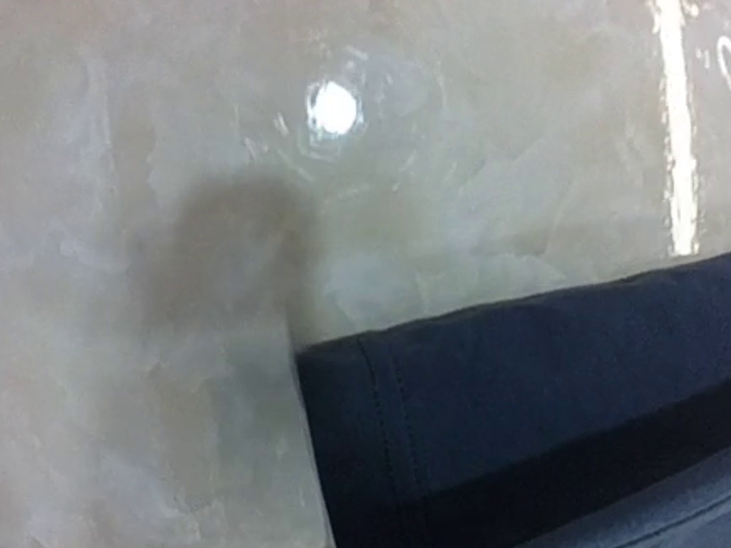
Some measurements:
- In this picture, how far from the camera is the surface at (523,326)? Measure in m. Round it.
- About 0.16 m from the camera.
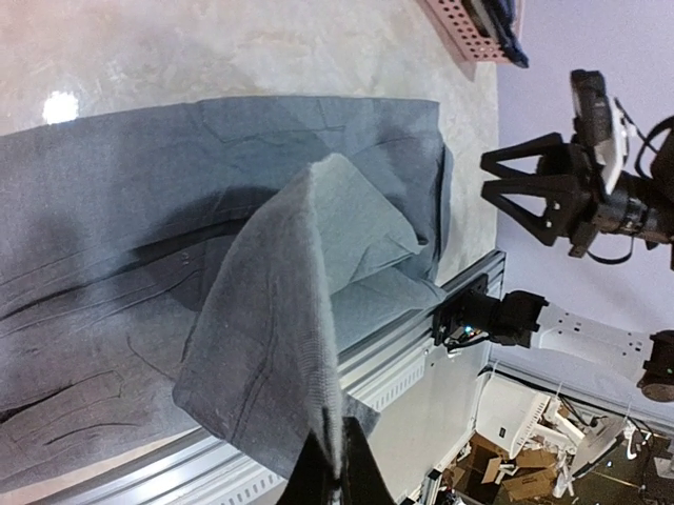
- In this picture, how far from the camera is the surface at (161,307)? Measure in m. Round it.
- About 0.23 m from the camera.
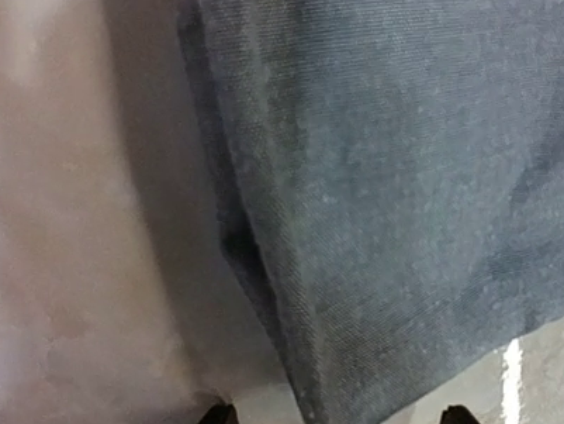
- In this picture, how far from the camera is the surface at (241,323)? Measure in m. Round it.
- About 0.09 m from the camera.
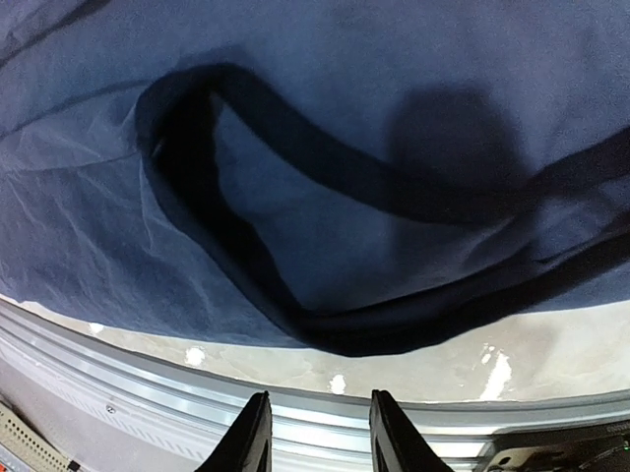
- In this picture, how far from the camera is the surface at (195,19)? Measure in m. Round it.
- About 0.09 m from the camera.
